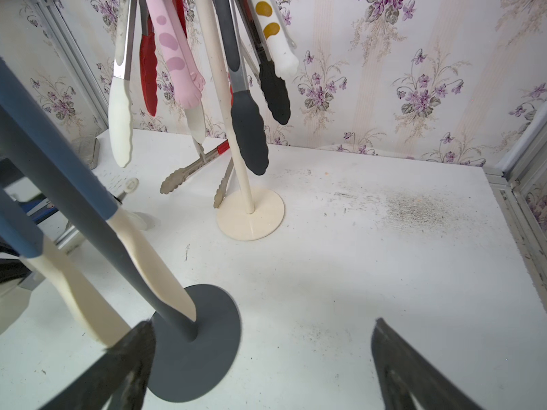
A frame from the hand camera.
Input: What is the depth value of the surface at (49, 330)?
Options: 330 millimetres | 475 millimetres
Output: 330 millimetres
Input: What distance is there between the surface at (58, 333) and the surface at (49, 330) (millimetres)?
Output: 19 millimetres
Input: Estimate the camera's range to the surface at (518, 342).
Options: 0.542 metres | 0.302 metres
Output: 0.302 metres
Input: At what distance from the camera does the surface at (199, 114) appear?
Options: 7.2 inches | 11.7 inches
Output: 11.7 inches
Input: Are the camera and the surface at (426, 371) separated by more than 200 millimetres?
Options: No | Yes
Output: No
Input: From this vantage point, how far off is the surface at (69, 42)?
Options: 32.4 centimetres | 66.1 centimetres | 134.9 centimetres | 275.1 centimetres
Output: 66.1 centimetres
